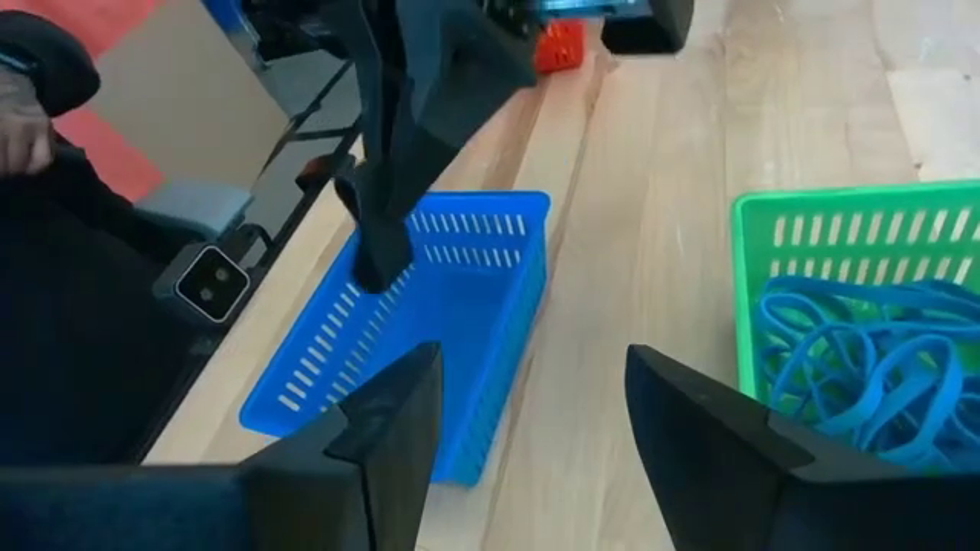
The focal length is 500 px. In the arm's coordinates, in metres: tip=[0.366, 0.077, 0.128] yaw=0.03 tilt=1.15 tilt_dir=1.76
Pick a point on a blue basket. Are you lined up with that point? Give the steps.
Blue basket: at (461, 300)
Spot straight below the gripper: (621, 533)
Error right in the picture ~ -0.072 m
Error up in the picture ~ 0.135 m
Picture right, in the arm's axes = (cos(yaw), sin(yaw)) = (cos(0.03), sin(0.03)) = (1.000, 0.030)
Picture up, in the arm's axes = (-sin(yaw), cos(yaw)) = (-0.030, 1.000)
Move = error right * picture right + error up * picture up = -0.072 * (1.000, 0.030) + 0.135 * (-0.030, 1.000) = (-0.076, 0.133) m
Target = tip + move = (0.366, 0.077) + (-0.076, 0.133) = (0.290, 0.210) m
Length of the move = sqrt((-0.076)**2 + 0.133**2) = 0.153 m
Lined up (within 0.02 m)? 0.153 >= 0.02, so no
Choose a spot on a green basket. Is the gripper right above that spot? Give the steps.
Green basket: at (873, 236)
Spot straight below the gripper: (621, 533)
Error right in the picture ~ 0.129 m
Error up in the picture ~ 0.095 m
Picture right, in the arm's axes = (cos(yaw), sin(yaw)) = (cos(0.03), sin(0.03)) = (1.000, 0.030)
Picture up, in the arm's axes = (-sin(yaw), cos(yaw)) = (-0.030, 1.000)
Move = error right * picture right + error up * picture up = 0.129 * (1.000, 0.030) + 0.095 * (-0.030, 1.000) = (0.126, 0.099) m
Target = tip + move = (0.366, 0.077) + (0.126, 0.099) = (0.492, 0.176) m
Length of the move = sqrt(0.126**2 + 0.099**2) = 0.160 m
Lined up (within 0.02 m)? 0.160 >= 0.02, so no
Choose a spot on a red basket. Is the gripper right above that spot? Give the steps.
Red basket: at (559, 54)
Spot straight below the gripper: (621, 533)
Error right in the picture ~ 0.017 m (measured in the arm's xy plane; from this camera angle, the point appears left of the landing spot)
Error up in the picture ~ 0.373 m
Picture right, in the arm's axes = (cos(yaw), sin(yaw)) = (cos(0.03), sin(0.03)) = (1.000, 0.030)
Picture up, in the arm's axes = (-sin(yaw), cos(yaw)) = (-0.030, 1.000)
Move = error right * picture right + error up * picture up = 0.017 * (1.000, 0.030) + 0.373 * (-0.030, 1.000) = (0.006, 0.374) m
Target = tip + move = (0.366, 0.077) + (0.006, 0.374) = (0.372, 0.451) m
Length of the move = sqrt(0.006**2 + 0.374**2) = 0.374 m
Lined up (within 0.02 m)? 0.374 >= 0.02, so no
